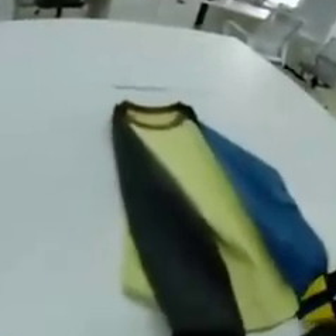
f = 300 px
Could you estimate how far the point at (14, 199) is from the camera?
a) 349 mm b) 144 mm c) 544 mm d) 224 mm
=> a
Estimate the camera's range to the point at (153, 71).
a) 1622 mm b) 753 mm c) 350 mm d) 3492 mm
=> b
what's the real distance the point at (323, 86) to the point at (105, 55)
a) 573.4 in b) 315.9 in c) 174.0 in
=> c
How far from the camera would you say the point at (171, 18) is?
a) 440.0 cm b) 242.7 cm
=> b
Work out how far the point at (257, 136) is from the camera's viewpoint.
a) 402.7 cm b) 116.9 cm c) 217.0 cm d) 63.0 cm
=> d
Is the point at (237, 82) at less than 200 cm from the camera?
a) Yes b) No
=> a
